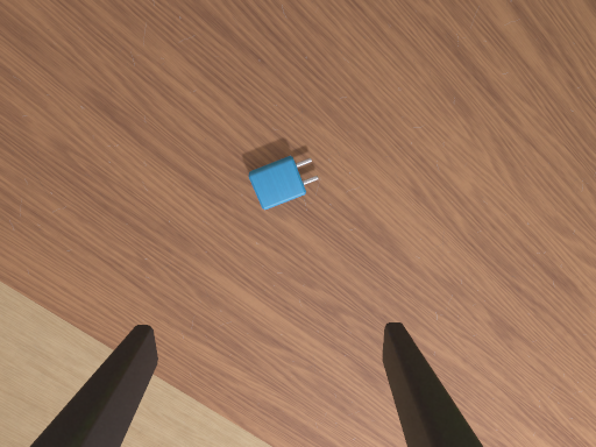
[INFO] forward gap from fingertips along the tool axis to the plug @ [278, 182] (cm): 25.5
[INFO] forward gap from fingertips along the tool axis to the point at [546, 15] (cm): 28.7
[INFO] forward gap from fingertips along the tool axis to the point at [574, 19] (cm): 28.9
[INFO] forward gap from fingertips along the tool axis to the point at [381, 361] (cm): 27.2
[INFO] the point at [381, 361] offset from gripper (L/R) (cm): right 11.4
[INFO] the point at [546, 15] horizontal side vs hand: right
